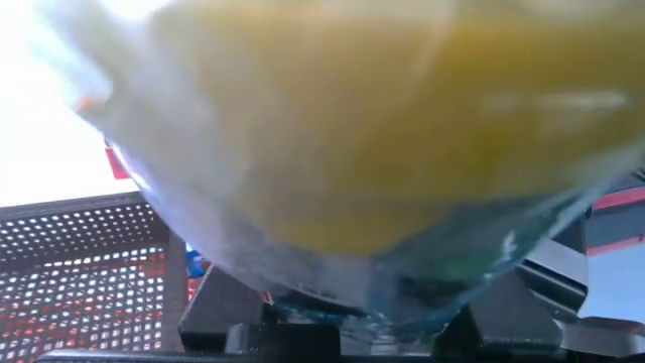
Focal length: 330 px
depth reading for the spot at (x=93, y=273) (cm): 40.0
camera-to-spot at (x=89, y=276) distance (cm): 39.8
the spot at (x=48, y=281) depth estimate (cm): 38.9
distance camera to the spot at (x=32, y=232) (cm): 38.1
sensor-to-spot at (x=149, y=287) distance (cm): 39.7
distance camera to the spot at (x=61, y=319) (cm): 36.9
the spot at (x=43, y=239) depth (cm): 38.6
